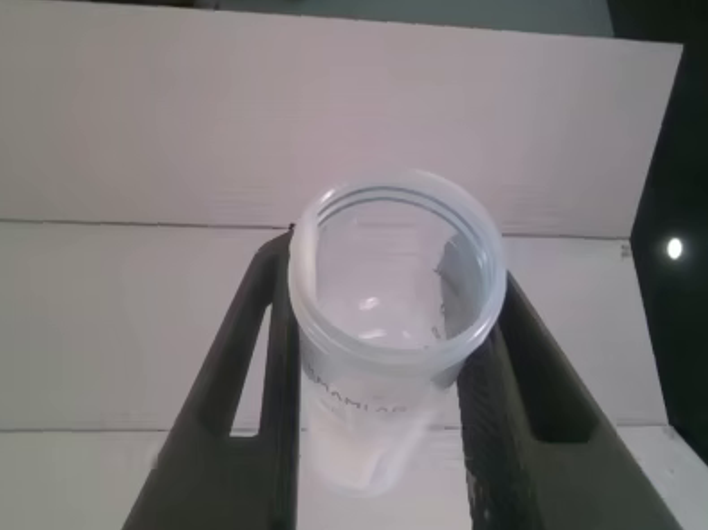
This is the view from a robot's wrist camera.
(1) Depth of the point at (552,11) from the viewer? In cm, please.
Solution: 354.2 centimeters
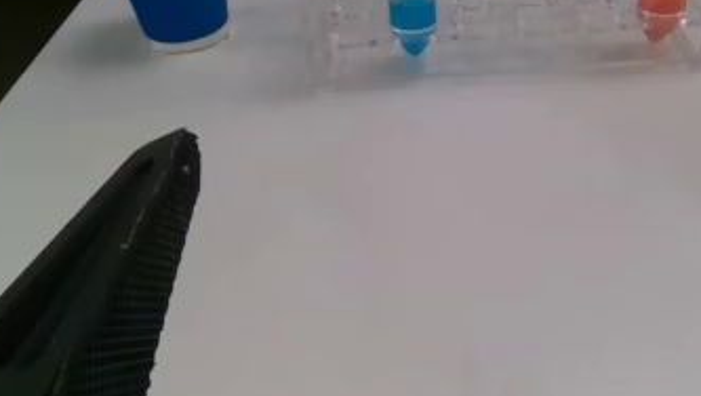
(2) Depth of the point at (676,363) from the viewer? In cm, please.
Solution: 25.3 centimeters
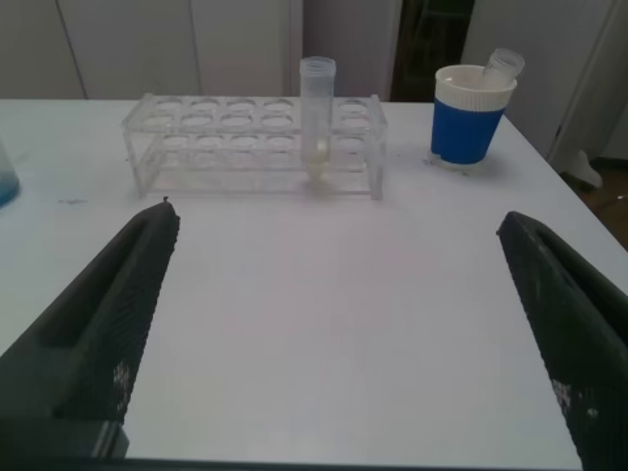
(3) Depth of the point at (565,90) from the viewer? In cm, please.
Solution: 146.0 centimeters
